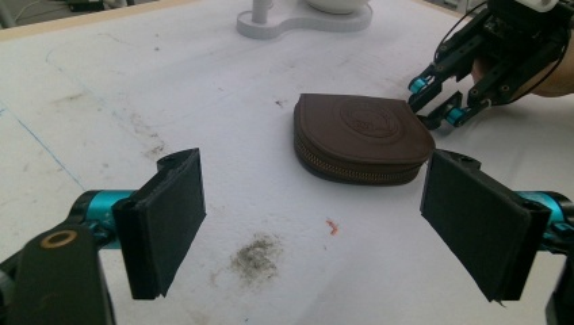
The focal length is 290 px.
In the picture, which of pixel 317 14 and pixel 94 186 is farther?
pixel 317 14

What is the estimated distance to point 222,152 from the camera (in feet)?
0.72

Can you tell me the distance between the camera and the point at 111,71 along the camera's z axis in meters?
0.28

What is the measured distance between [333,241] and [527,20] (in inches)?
9.52

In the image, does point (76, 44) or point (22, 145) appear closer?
point (22, 145)

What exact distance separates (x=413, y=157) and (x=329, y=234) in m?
0.09

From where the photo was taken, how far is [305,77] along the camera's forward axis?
317 mm

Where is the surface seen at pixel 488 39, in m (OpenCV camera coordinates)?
(0.187, -0.112, 0.269)

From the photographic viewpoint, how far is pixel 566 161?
0.922 ft

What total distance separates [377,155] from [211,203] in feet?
0.39

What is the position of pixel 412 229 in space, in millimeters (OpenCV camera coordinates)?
(85, 46, 195)

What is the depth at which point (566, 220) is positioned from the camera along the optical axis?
0.245ft

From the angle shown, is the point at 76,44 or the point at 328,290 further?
the point at 76,44

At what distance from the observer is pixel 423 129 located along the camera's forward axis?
237 mm

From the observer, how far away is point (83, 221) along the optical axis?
7.4 cm

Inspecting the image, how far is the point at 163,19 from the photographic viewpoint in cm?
37.3

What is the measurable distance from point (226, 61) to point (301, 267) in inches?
9.38

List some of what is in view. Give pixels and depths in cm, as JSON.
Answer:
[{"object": "brown leather zip pouch", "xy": [362, 136], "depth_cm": 21.6}]
